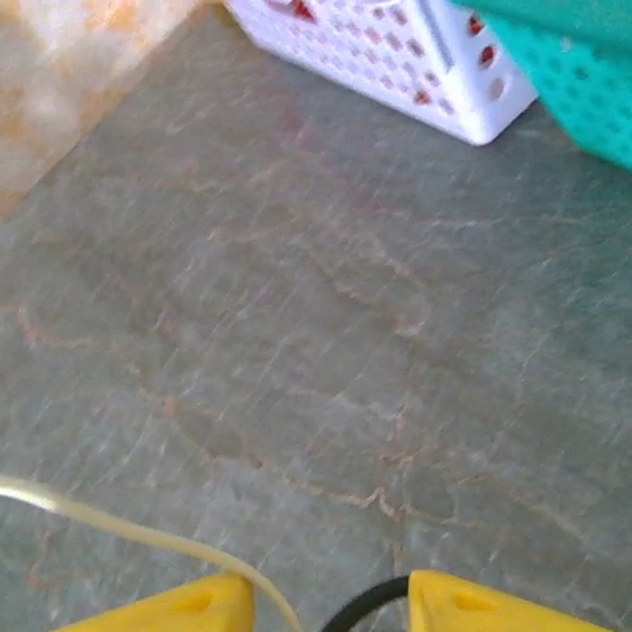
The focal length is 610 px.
1. Splitting the image down the middle and listing items per half, on which half's list, right or left, does the white basket @ column 426, row 58 appear?
A) right
B) left
A
2. Sorting detections by x descending, would the white basket @ column 426, row 58 come after or before an object sitting exactly at the image centre?
A) after
B) before
B
